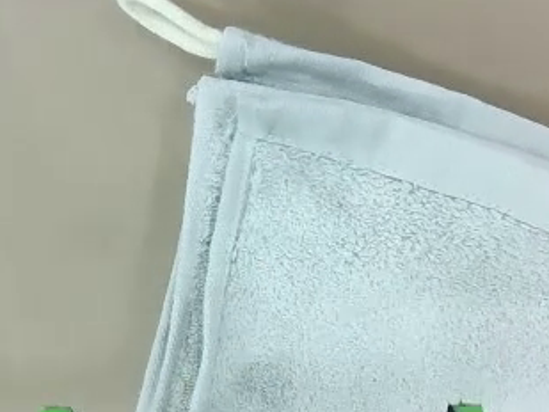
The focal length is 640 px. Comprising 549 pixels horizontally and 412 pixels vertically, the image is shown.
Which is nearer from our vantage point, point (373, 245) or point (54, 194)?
point (373, 245)

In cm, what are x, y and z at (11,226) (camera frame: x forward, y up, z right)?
(24.1, -0.7, -10.4)

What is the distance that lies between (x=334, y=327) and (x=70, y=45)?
131 millimetres

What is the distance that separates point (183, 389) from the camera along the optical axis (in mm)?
214

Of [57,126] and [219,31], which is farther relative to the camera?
[57,126]

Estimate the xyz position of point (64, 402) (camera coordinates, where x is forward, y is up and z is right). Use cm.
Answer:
(26.8, -8.7, -9.3)

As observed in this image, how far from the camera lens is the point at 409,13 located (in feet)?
0.62

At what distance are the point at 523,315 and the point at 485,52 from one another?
0.271 ft

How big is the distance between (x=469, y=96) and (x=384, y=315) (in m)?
0.07

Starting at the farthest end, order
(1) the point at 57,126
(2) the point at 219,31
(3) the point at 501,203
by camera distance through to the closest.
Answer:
(1) the point at 57,126
(2) the point at 219,31
(3) the point at 501,203

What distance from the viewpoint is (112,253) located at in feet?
0.78

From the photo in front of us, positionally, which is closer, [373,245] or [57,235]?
[373,245]

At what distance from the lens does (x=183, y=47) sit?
198mm

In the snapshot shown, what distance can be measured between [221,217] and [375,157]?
0.05 metres

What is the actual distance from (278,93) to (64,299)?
128 mm

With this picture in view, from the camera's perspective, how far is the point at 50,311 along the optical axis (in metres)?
0.25

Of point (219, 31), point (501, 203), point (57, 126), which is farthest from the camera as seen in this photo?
point (57, 126)

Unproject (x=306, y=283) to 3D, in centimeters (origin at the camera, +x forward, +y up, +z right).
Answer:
(20.2, -2.4, 1.0)

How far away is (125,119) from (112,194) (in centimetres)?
2.9

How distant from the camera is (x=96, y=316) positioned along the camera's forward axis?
24.8 centimetres

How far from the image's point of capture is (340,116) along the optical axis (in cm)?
18.1

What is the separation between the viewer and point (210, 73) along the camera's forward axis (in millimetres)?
207

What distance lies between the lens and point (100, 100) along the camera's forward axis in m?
0.22
